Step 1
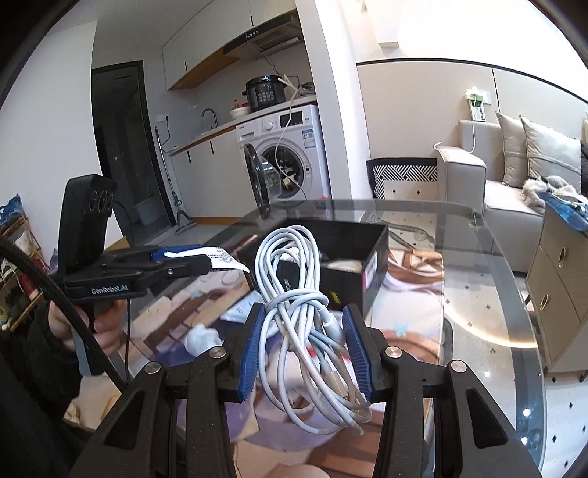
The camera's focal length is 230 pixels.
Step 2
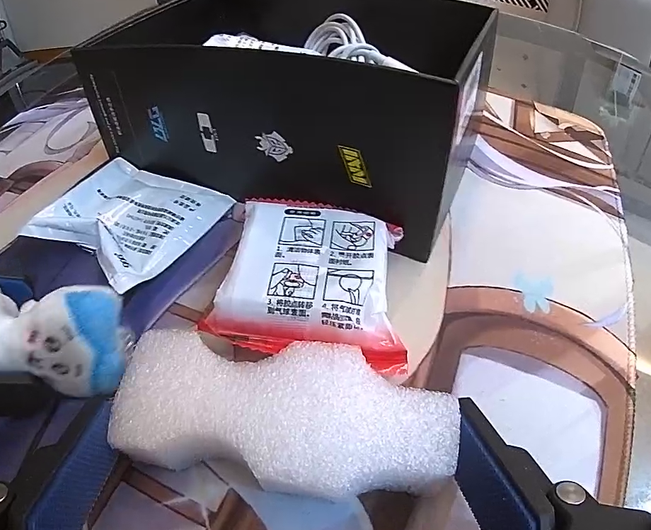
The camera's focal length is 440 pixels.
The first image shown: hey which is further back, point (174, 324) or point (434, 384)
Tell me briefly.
Measured from the camera, the farther of point (174, 324) and point (434, 384) is point (174, 324).
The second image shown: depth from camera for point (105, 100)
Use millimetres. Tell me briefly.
Measured from the camera, point (105, 100) is 181 millimetres away.
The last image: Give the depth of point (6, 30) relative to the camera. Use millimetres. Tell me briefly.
The camera sees point (6, 30) at a depth of 1562 millimetres.
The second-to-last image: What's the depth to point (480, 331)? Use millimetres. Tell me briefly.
Seen from the camera, point (480, 331) lies at a depth of 189 millimetres.
